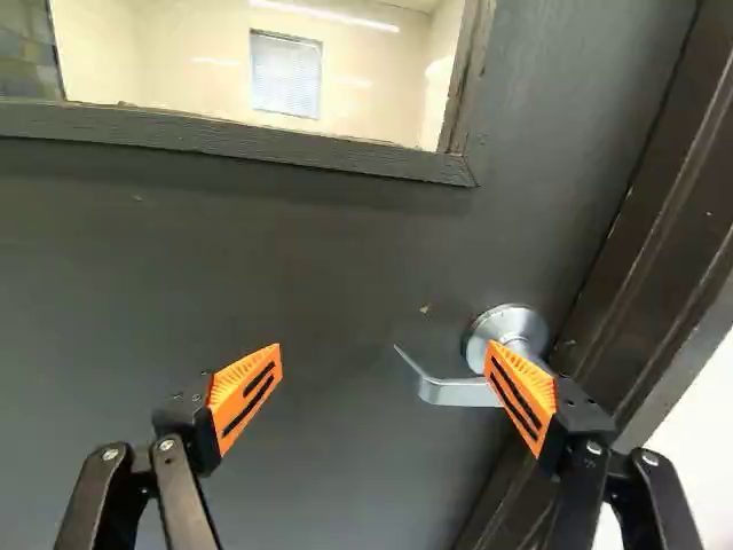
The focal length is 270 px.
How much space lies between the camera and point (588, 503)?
83mm

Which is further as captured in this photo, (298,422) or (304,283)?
(298,422)

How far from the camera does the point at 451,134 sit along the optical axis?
204 millimetres

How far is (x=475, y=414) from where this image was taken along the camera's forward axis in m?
0.330

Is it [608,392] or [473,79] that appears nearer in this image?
[473,79]

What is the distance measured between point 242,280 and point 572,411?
0.770ft

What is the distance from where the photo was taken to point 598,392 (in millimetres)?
248

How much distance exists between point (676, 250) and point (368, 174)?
236 millimetres

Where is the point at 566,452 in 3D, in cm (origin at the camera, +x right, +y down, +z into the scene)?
(7.6, 6.6, 10.7)

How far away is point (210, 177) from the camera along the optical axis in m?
0.194

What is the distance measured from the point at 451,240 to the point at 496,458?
326 millimetres

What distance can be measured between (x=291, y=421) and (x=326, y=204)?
0.236m

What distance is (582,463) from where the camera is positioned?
9.6 cm

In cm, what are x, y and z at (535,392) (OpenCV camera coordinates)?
(7.5, 5.0, 12.8)

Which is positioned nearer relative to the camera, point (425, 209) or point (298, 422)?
point (425, 209)

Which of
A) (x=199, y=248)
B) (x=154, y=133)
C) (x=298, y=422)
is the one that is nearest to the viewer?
(x=154, y=133)

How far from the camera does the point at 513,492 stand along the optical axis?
13.53 inches

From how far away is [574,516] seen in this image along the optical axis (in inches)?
3.15

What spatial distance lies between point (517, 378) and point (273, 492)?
36.0 cm

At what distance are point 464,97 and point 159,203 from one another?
0.764ft

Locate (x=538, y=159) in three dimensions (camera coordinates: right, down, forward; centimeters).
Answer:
(12.9, -10.1, 21.4)

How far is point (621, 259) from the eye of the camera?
0.232 metres

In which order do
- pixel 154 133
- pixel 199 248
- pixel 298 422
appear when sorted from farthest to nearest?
pixel 298 422 > pixel 199 248 > pixel 154 133
